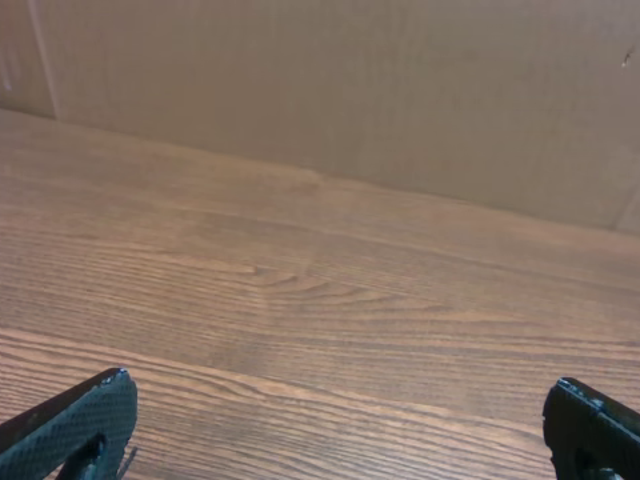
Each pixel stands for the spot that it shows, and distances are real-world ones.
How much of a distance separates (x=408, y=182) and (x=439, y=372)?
33.4cm

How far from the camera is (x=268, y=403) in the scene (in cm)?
28.4

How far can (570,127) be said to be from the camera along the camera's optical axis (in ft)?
1.749

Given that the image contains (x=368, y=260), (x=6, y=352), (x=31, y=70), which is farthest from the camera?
(x=31, y=70)

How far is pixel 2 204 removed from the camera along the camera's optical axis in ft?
1.433

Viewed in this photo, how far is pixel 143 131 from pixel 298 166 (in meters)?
0.222

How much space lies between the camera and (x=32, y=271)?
0.360 metres

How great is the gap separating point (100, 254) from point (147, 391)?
0.162m

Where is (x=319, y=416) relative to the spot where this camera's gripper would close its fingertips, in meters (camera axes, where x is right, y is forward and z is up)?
(-0.005, 0.185, -0.080)

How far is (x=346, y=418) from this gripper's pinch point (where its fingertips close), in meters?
0.204

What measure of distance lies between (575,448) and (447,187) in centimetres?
54.6

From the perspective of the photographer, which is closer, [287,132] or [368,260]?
[368,260]

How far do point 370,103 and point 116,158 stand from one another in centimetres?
32.9

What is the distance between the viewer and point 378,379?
312mm

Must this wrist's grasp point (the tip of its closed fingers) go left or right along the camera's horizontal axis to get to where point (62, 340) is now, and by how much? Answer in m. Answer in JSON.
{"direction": "left", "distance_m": 0.181}

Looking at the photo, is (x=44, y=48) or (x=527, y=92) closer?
(x=527, y=92)

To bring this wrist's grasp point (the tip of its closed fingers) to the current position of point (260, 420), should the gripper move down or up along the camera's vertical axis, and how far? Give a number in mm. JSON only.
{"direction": "down", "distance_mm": 79}

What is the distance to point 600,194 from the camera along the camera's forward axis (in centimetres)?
57.5

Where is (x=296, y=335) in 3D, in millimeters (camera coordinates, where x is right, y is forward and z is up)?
(-18, 339, -74)

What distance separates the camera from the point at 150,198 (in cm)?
48.8

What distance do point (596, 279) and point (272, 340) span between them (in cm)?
38.4

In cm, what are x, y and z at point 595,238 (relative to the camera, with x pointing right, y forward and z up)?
(37.8, 57.0, 0.3)

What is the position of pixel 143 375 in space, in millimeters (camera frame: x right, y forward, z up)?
(-115, 289, -89)

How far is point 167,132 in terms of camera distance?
0.616 m

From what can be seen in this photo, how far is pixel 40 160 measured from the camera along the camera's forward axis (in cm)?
52.5

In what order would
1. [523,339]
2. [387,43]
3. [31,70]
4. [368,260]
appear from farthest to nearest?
1. [31,70]
2. [387,43]
3. [368,260]
4. [523,339]
